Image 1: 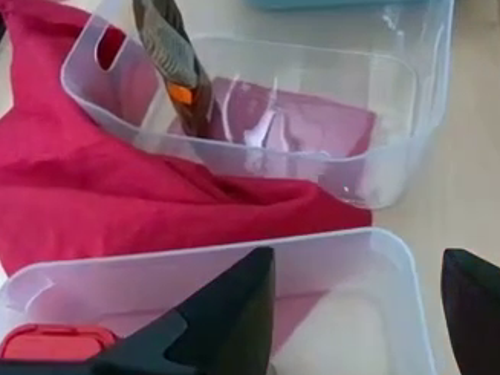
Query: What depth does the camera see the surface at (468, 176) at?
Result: 11.6 inches
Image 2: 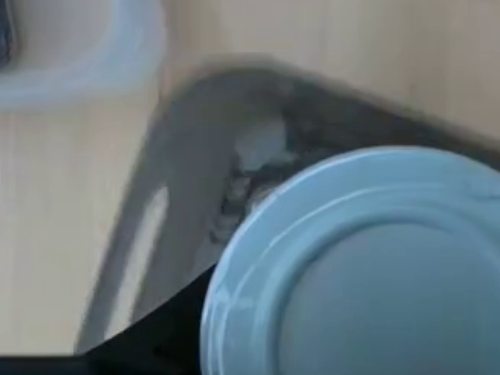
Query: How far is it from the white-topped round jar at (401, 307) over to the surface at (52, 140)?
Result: 7.5 inches
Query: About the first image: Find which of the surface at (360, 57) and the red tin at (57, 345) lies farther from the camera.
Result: The surface at (360, 57)
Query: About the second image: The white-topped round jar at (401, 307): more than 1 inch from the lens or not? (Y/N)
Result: Y
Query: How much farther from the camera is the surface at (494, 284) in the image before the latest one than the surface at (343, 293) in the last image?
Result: 0.9 inches
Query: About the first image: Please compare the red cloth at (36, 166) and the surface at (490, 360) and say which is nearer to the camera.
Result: The surface at (490, 360)
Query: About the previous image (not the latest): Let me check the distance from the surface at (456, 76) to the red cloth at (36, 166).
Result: 10.8 inches
